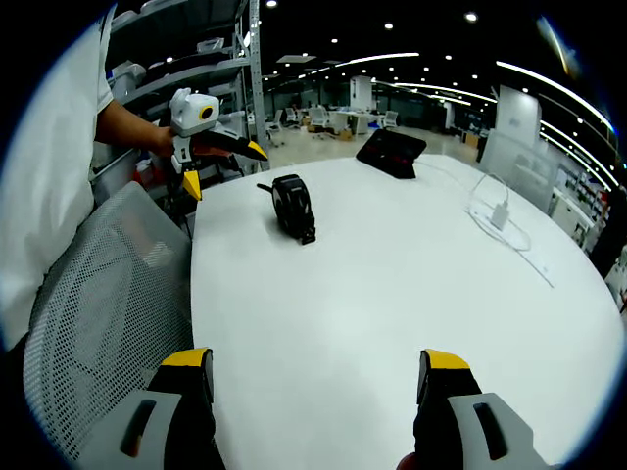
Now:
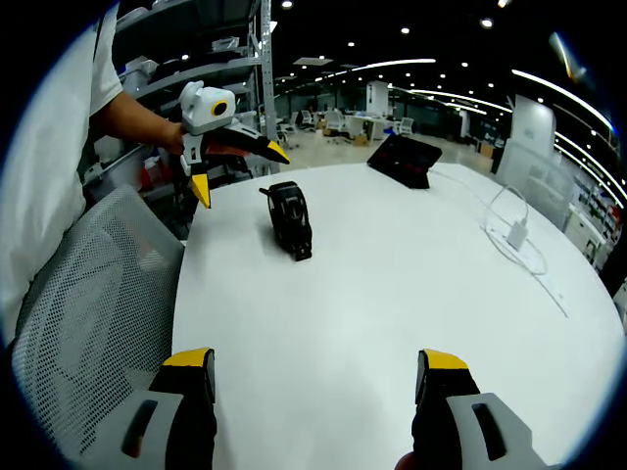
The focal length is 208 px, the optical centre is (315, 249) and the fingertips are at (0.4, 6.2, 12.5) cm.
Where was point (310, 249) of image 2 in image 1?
[314, 234]
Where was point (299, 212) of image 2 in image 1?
[304, 201]
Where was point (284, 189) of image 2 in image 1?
[288, 181]
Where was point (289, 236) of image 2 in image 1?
[294, 223]
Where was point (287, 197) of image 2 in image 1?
[292, 187]
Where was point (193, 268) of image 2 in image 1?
[202, 260]
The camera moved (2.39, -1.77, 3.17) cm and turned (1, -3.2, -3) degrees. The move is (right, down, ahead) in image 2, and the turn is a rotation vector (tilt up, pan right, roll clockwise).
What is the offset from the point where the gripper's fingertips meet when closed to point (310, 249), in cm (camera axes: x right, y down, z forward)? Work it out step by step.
In image 1: (314, 234)
Lens distortion: small
Corrected for the turn = (314, 234) rotated by (-1, 3.2, 3) degrees = (326, 238)
Disparity in x = 326 - 310 = 16 px
Pixels from centre = 326 - 315 = 11 px
Depth = (focal length * move right - pixels from centre * move ahead) / disparity = (208 * 2.39 - 11 * 3.17) / 16 = (497.12 - 34.87) / 16 = 462.25 / 16 = 28.9 cm
Right of the camera = (x - centre x) * depth / focal length = (310 - 315) * 28.9 / 208 = -0.7 cm
Down from the camera = (y - centre y) * depth / focal length = (249 - 249) * 28.9 / 208 = 0.0 cm
Offset = (right, down, depth) - fingertips = (-0.7, 0.0, 28.9) - (0.4, 6.2, 12.5) = (-1.1, -6.2, 16.4) cm
Would closing now pinch that exact spot? no
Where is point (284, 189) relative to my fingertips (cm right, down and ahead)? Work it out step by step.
In image 1: (288, 181)
Lens distortion: small
Corrected for the turn = (288, 181) rotated by (-1, 3.2, 3) degrees = (303, 184)
Disparity in x = 303 - 284 = 19 px
Pixels from centre = 303 - 315 = -12 px
Depth = (focal length * move right - pixels from centre * move ahead) / disparity = (208 * 2.39 - (-12) * 3.17) / 19 = (497.12 - (-38.04)) / 19 = 535.16 / 19 = 28.2 cm
Right of the camera ≈ -4.4 cm
Down from the camera ≈ -8.5 cm
Offset = (right, down, depth) - fingertips = (-4.4, -8.5, 28.2) - (0.4, 6.2, 12.5) = (-4.8, -14.7, 15.7) cm
Would closing now pinch that exact spot? no
